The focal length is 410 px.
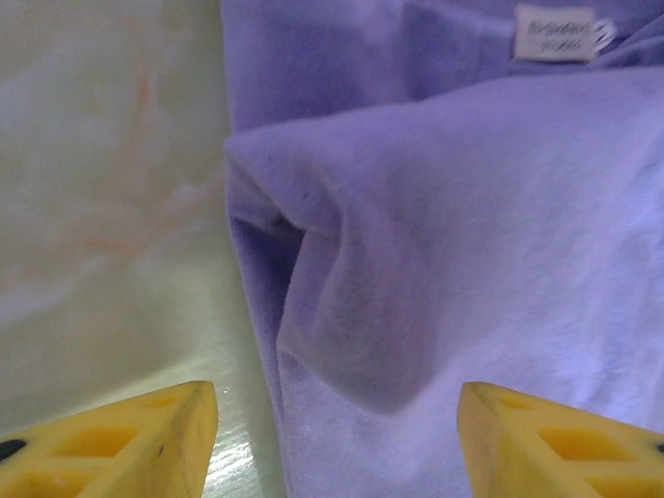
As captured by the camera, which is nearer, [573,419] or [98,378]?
[573,419]

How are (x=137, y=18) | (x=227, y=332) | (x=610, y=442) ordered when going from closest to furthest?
(x=610, y=442), (x=137, y=18), (x=227, y=332)

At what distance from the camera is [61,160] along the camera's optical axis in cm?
8.4

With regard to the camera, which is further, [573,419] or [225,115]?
[225,115]

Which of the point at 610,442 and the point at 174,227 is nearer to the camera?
the point at 610,442

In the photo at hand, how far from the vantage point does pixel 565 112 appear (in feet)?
0.284

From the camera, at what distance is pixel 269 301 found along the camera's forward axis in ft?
0.319

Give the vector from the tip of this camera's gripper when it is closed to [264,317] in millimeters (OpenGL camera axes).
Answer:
(-17, 13, -2)

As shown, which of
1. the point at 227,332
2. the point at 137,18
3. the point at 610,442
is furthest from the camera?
the point at 227,332

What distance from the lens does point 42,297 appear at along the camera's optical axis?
87 mm

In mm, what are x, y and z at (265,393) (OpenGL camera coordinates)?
(-19, -41, -116)

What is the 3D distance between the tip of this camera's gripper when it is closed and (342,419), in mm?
20

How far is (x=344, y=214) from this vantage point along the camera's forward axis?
64mm

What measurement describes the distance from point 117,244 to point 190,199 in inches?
0.75

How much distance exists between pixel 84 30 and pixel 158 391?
0.075 meters

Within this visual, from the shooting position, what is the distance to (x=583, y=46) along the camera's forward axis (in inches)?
5.88

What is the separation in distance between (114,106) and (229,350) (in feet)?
0.212

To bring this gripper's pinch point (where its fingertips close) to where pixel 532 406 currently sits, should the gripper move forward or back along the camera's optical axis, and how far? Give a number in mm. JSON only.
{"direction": "back", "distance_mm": 19}

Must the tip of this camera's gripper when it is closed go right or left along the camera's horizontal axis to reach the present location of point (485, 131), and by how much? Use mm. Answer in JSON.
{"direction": "right", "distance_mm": 28}

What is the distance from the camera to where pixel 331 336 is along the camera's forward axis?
76mm

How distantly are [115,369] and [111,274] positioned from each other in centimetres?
2.3

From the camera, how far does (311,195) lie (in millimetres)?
65

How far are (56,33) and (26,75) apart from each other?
1.0cm

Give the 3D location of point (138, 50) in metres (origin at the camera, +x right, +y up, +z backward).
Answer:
(-0.042, 0.043, -0.087)

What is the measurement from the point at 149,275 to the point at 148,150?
29 millimetres

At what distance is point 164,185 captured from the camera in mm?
94

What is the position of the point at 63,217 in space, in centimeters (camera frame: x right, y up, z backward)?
(-5.7, 0.7, -8.6)
